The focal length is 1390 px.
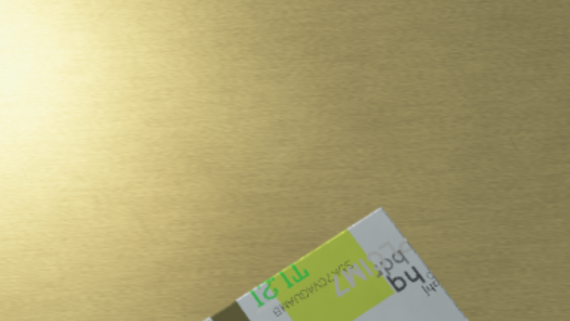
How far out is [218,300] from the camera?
729 mm

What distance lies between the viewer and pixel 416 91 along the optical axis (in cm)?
78.1

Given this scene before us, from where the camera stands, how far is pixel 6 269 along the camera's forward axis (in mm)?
730

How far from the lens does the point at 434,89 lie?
781 mm

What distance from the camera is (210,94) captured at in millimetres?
774

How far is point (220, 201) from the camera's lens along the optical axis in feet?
2.462

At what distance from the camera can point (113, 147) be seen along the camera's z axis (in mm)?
759
